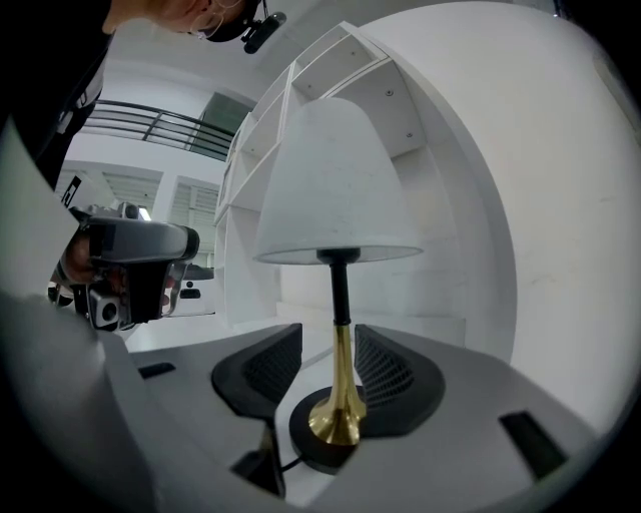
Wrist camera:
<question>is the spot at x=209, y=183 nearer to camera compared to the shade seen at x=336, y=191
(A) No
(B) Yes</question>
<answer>A</answer>
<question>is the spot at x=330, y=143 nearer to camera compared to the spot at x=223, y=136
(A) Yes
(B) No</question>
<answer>A</answer>
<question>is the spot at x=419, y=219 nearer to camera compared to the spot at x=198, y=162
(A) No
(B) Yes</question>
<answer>B</answer>
